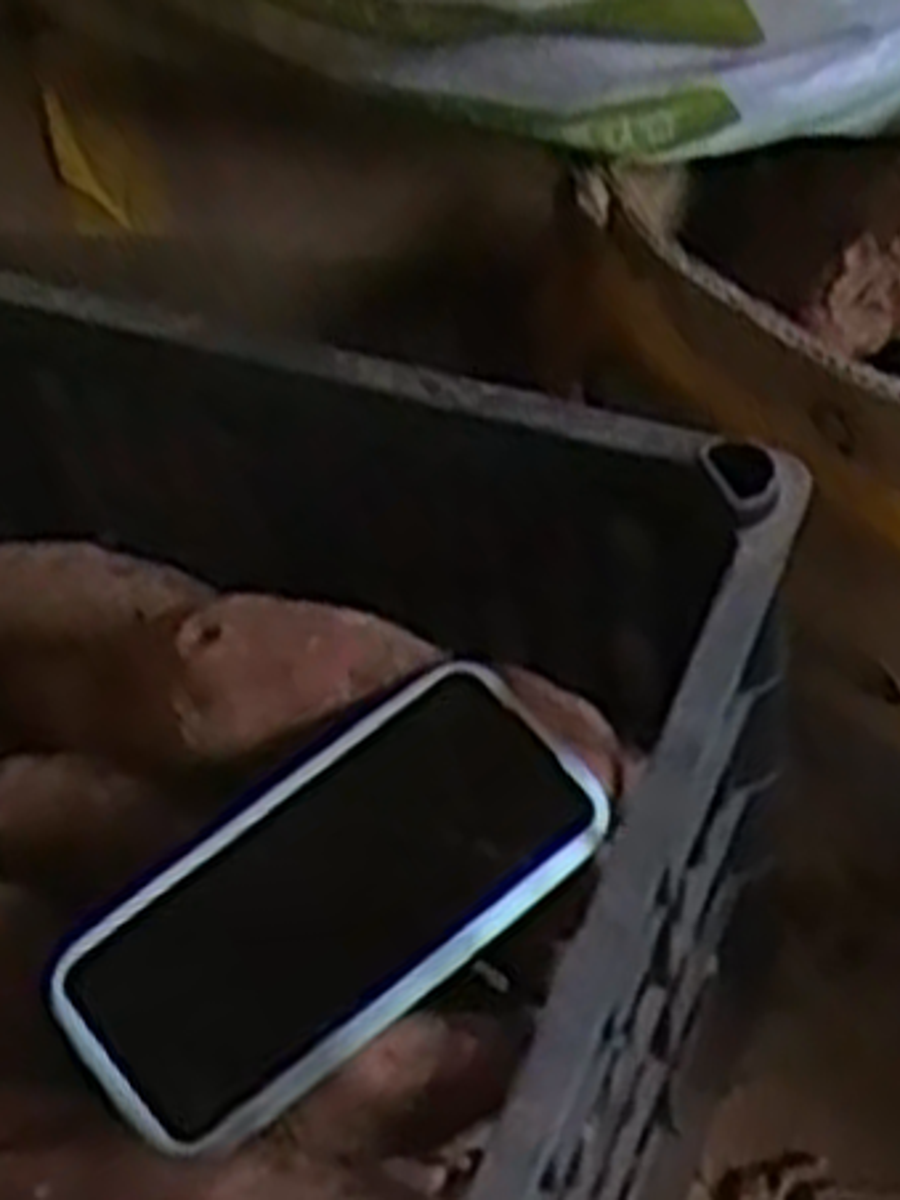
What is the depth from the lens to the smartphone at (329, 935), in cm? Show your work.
Edges: (95, 1086), (545, 726)
True size across the line of sight: about 17.8 cm
Apparent size = sqrt((545 - 95)^2 + (1086 - 726)^2) = 576 px
Focal length: about 1970 px
Depth = focal length * true size / apparent size = 1970 * 17.8 / 576 = 60.9 cm
